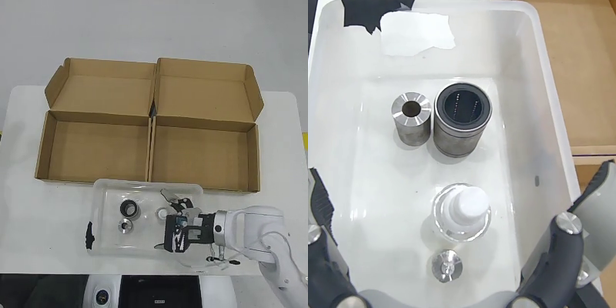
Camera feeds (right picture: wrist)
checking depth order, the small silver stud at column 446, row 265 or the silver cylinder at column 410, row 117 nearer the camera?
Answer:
the small silver stud
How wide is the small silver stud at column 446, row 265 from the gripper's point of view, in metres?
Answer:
0.025 metres
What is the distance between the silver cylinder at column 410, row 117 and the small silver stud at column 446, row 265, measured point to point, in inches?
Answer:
5.3 inches
